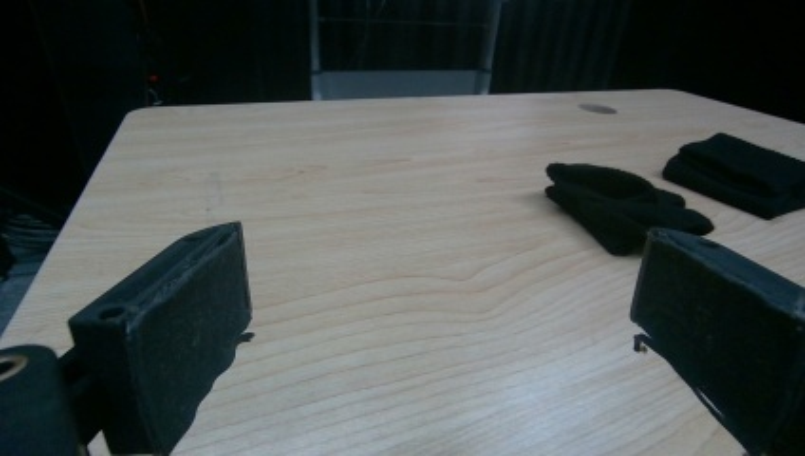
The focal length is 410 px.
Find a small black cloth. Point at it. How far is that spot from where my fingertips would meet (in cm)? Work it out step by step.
Where the fingertips would meet: pixel (437, 255), depth ≈ 11.4 cm
Small black cloth: pixel (614, 202), depth ≈ 24.9 cm
Forward = object depth - fingertip depth = 24.9 - 11.4 = 13.5 cm
Right of the fingertips ≈ 11.9 cm
Down from the fingertips ≈ -2.3 cm
Distance = sqrt(forward^2 + right^2 + down^2) = sqrt(13.5^2 + 11.9^2 + (-2.3)^2) = 18.1 cm
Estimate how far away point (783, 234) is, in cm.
28.1
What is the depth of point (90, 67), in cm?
113.2
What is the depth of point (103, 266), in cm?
20.8
